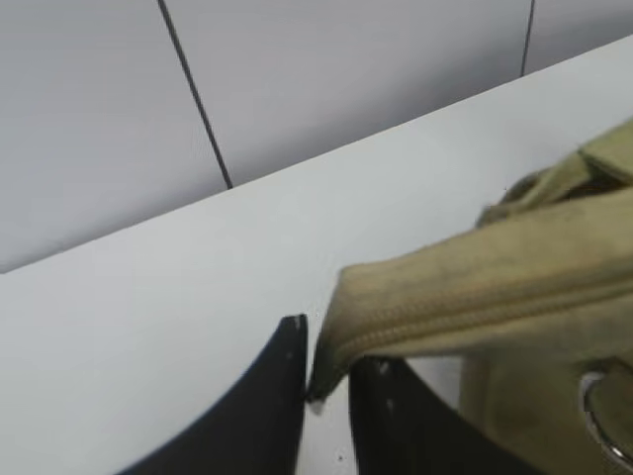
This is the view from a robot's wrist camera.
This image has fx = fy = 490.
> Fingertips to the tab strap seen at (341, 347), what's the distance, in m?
0.025 m
